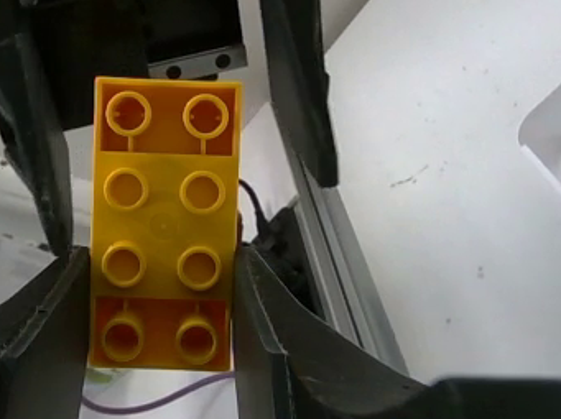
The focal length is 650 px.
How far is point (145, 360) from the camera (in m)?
0.14
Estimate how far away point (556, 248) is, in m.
0.40
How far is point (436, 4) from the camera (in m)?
0.62
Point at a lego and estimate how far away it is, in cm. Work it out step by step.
Pixel: (158, 222)
Endpoints: (159, 368), (168, 81)
Apparent size = sqrt((168 - 159)**2 + (368 - 81)**2) = 287 px
Actual size ~ 6.1 cm
Depth = focal length * actual size / apparent size = 650 * 6.1 / 287 = 13.8 cm
